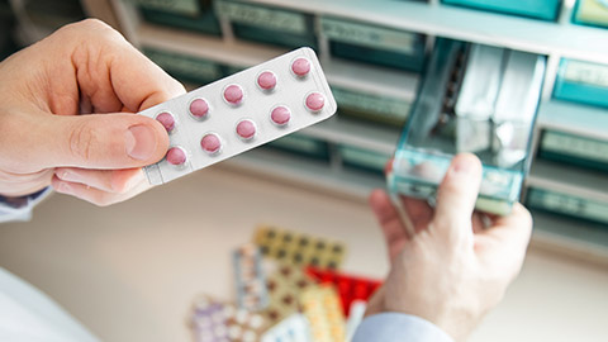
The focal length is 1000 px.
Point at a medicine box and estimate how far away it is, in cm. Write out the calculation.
Position in the image: (471, 122)
Opposite edges: (428, 199), (511, 51)
Apparent size = √((511 − 428)² + (199 − 51)²) = 170 px
Real size ≈ 12.0 cm
Depth = focal length × real size / apparent size = 1000 × 12.0 / 170 = 70.6 cm
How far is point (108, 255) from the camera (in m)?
0.912
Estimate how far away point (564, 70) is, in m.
0.705
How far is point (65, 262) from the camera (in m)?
0.910
